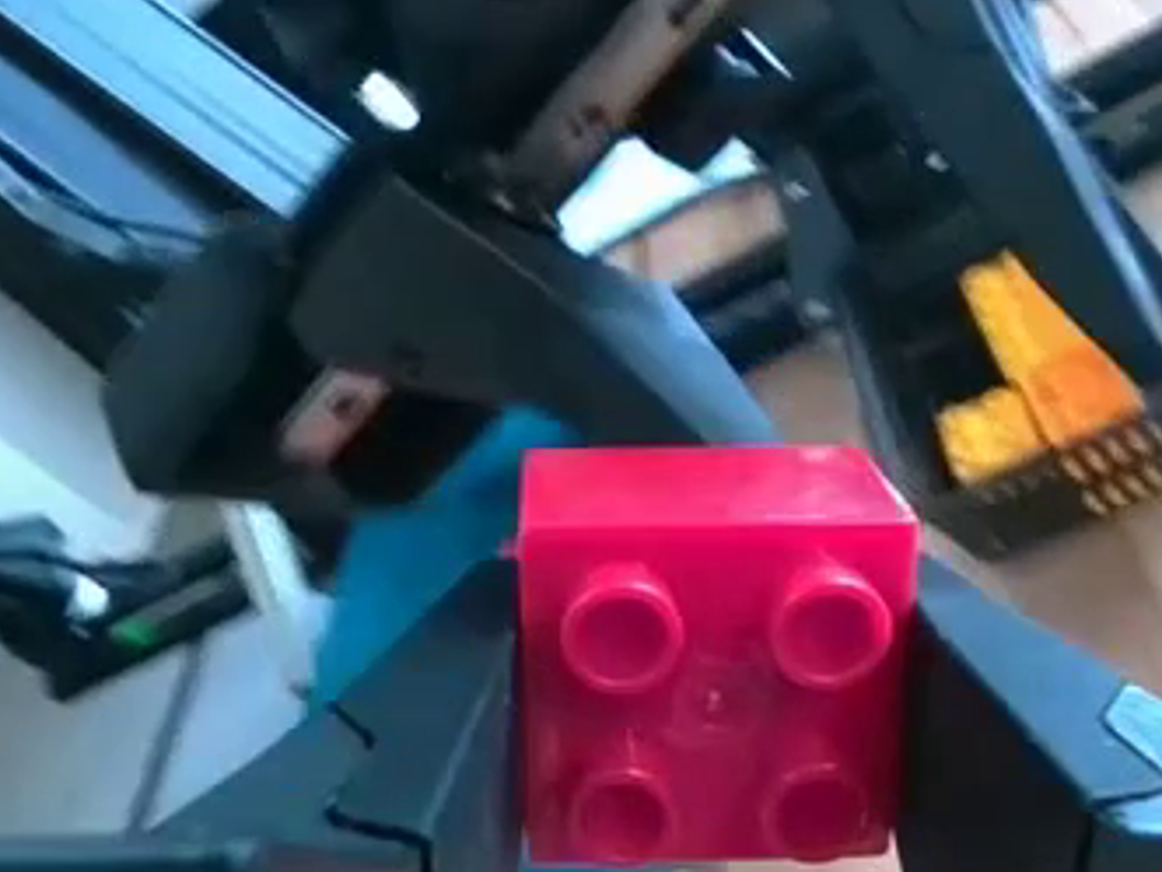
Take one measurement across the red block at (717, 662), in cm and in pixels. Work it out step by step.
True size ≈ 3.5 cm
Opposite edges: (714, 450), (720, 860)
Size in the image = √((720 - 714)² + (860 - 450)²) = 410 px
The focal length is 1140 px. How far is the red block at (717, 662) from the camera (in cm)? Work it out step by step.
Depth = focal length · true size / size in the image = 1140 · 3.5 / 410 = 9.7 cm
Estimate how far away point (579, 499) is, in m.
0.10
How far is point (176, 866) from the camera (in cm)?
3.5
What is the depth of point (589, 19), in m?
0.15
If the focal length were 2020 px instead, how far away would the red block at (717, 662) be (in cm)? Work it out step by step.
Depth = focal length · true size / size in the image = 2020 · 3.5 / 410 = 17.2 cm
